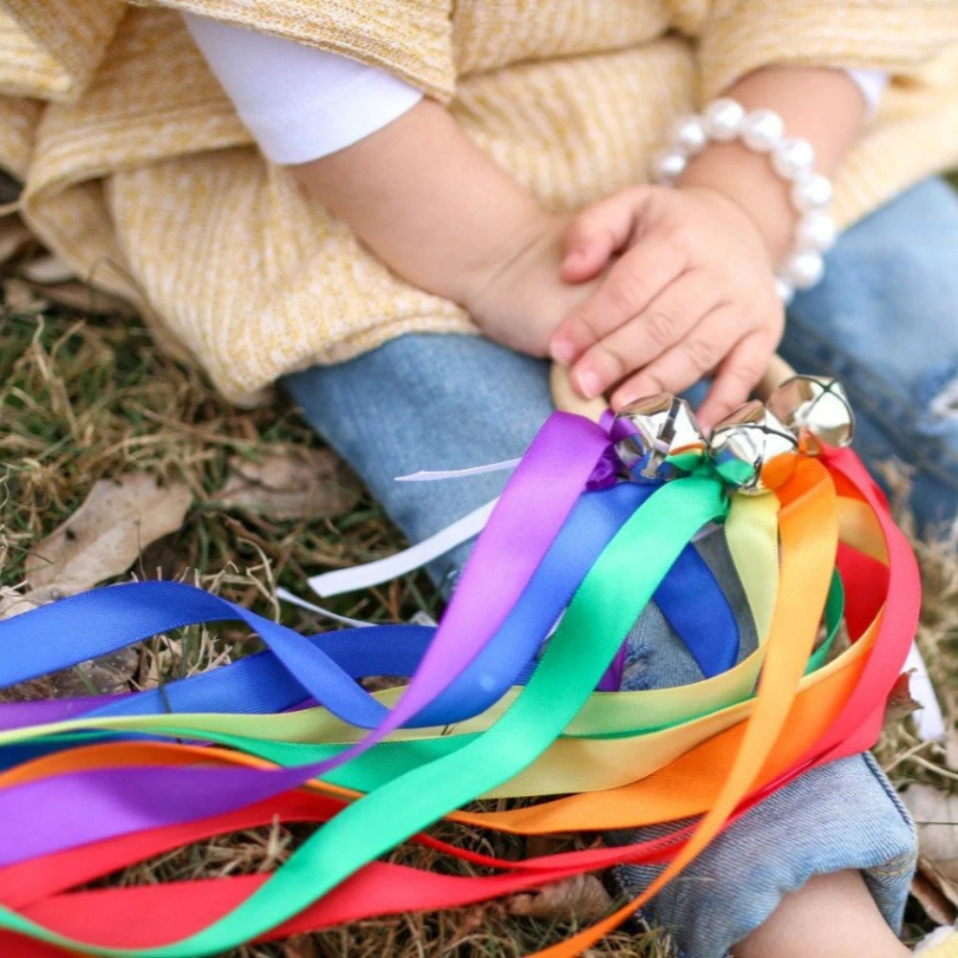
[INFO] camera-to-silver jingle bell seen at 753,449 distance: 407 mm
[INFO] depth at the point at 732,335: 461 mm
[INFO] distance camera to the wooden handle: 451 mm
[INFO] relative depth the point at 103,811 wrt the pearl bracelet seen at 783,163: -126 mm
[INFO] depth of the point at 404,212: 461 mm
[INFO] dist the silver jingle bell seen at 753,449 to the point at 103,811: 172 mm
